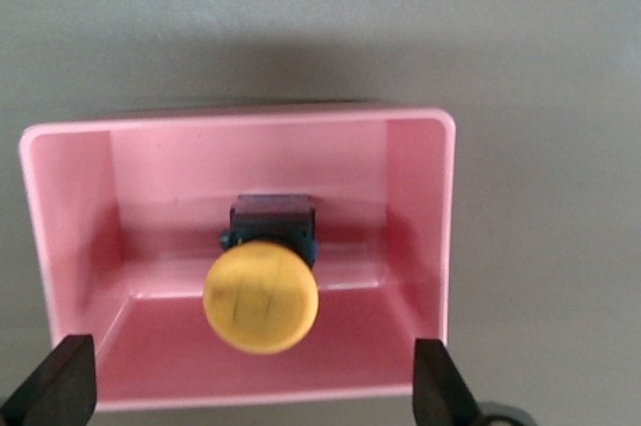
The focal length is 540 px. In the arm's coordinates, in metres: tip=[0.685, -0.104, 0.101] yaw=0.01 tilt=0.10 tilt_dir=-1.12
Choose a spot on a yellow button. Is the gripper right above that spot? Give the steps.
Yellow button: pixel (258, 285)
Going straight down, the gripper lands at: (260, 321)
Gap right in the picture ≈ 0.000 m
Gap up in the picture ≈ 0.012 m
Picture right, in the arm's axes = (cos(yaw), sin(yaw)) = (cos(0.01), sin(0.01)) = (1.000, 0.010)
Picture up, in the arm's axes = (-sin(yaw), cos(yaw)) = (-0.010, 1.000)
Move = gap right × picture right + gap up × picture up = 0.000 × (1.000, 0.010) + 0.012 × (-0.010, 1.000) = (0.000, 0.012) m
Goal = tip + move = (0.685, -0.104) + (0.000, 0.012) = (0.685, -0.092) m
Length of the move = √(0.000² + 0.012²) = 0.012 m
Lined up (within 0.02 m)? 0.012 < 0.02, so yes
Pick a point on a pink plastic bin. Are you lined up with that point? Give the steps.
Pink plastic bin: pixel (131, 195)
Going straight down, the gripper lands at: (260, 321)
Gap right in the picture ≈ -0.061 m
Gap up in the picture ≈ 0.023 m
Picture right, in the arm's axes = (cos(yaw), sin(yaw)) = (cos(0.01), sin(0.01)) = (1.000, 0.010)
Picture up, in the arm's axes = (-sin(yaw), cos(yaw)) = (-0.010, 1.000)
Move = gap right × picture right + gap up × picture up = -0.061 × (1.000, 0.010) + 0.023 × (-0.010, 1.000) = (-0.061, 0.022) m
Goal = tip + move = (0.685, -0.104) + (-0.061, 0.022) = (0.624, -0.082) m
Length of the move = √((-0.061)² + 0.022²) = 0.065 m
Lined up (within 0.02 m)? 0.065 ≥ 0.02, so no
